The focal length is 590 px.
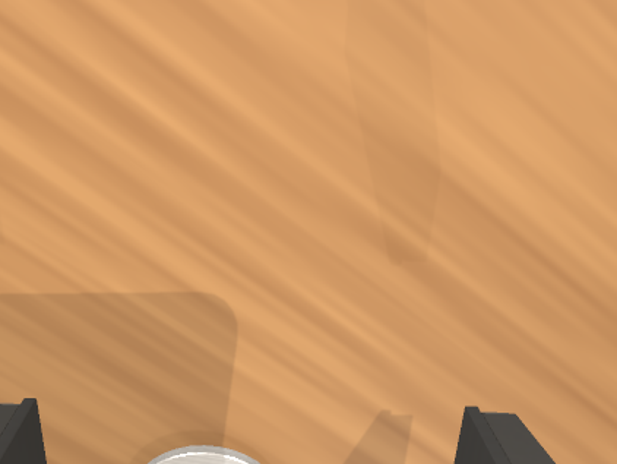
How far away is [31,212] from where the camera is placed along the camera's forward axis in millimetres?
74

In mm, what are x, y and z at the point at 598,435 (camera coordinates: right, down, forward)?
(43, 30, 91)

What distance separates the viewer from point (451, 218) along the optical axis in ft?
0.255

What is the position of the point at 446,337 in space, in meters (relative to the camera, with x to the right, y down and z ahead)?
(0.019, 0.015, 0.084)

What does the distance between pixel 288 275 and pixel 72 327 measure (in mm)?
31

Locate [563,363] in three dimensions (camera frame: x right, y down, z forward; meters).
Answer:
(0.036, 0.019, 0.086)

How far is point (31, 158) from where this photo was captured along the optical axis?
72 mm

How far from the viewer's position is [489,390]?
0.087 meters

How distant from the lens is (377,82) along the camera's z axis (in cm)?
7.1

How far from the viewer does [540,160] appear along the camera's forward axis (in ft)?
0.248

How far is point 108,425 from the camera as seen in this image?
0.283 ft

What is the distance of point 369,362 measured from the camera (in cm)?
8.5

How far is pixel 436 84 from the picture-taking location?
7.2cm
